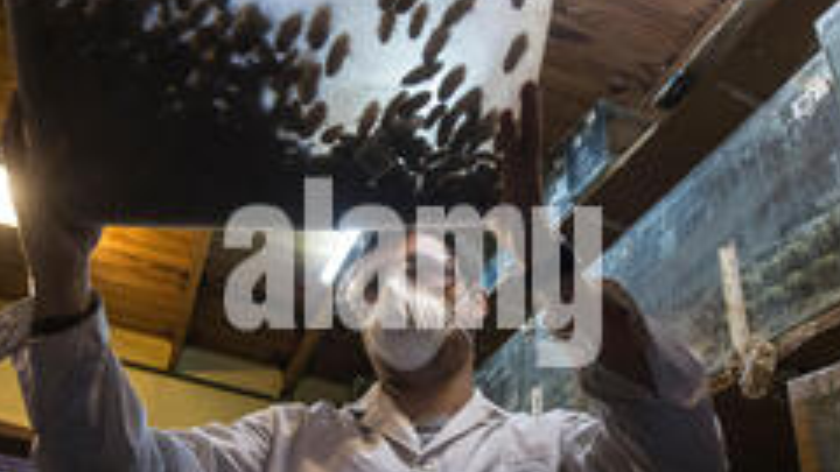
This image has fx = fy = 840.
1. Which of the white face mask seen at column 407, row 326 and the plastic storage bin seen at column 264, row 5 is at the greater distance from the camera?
It's the white face mask.
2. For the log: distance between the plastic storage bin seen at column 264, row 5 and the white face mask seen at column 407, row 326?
Roughly 449 mm.
